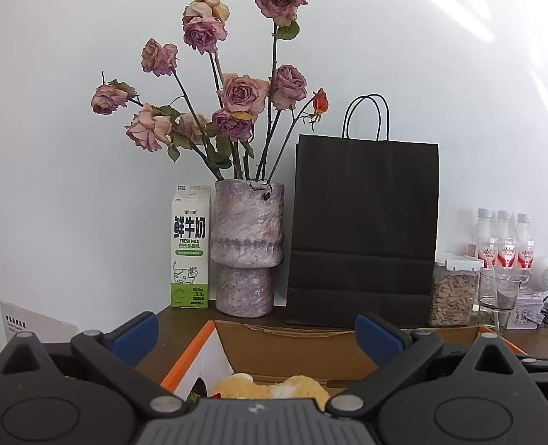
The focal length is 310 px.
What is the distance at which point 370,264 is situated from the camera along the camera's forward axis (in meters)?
0.50

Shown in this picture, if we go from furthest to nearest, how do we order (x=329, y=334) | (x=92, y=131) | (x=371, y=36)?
(x=92, y=131) > (x=371, y=36) > (x=329, y=334)

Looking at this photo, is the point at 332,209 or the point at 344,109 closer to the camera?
the point at 332,209

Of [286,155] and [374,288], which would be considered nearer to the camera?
[374,288]

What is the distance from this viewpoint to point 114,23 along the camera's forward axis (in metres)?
0.65

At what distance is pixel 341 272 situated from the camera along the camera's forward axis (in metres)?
0.51

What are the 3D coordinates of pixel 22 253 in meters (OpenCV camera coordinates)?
(-0.775, 0.084, 0.719)

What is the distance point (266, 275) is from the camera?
0.55 m

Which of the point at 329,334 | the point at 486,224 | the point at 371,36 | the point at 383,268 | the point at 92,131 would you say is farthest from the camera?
the point at 92,131

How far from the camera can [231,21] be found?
2.019ft

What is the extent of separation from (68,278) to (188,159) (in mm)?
472

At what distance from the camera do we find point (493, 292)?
460 millimetres

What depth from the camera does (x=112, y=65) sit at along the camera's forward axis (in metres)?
0.65

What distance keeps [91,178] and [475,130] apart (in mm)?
922

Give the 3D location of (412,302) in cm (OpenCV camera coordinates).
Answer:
(24.3, 13.6, 48.7)

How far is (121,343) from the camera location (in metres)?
0.10

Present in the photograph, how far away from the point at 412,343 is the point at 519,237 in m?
0.67

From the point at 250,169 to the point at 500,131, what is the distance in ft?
1.92

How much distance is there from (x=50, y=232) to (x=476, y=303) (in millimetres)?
1039

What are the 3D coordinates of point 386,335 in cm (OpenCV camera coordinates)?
(4.3, 4.2, 10.7)

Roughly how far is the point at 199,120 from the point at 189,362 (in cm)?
44.3

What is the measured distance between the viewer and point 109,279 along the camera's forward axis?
26.76 inches

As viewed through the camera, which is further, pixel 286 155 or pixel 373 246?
pixel 286 155
